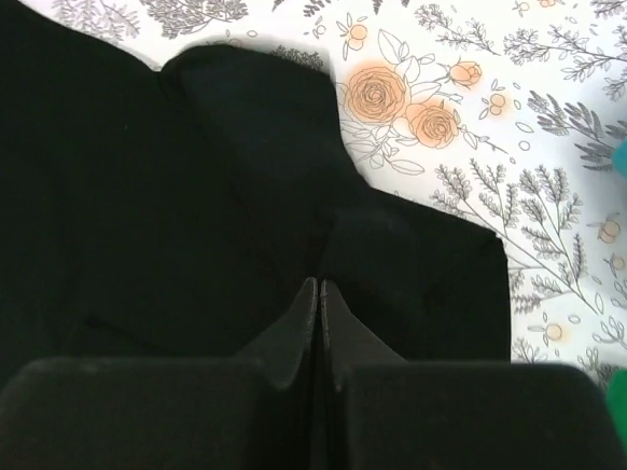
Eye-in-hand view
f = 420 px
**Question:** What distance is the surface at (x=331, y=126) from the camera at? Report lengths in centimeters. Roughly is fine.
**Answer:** 26 centimeters

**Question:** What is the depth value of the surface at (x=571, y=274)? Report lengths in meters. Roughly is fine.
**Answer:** 0.24 meters

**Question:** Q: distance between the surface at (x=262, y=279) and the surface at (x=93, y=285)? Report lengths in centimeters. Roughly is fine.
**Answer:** 11 centimeters

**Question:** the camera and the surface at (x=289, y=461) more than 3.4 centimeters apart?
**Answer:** Yes

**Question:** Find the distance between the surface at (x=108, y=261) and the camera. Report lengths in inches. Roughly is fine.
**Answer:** 11 inches

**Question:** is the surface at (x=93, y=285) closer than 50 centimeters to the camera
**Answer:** Yes

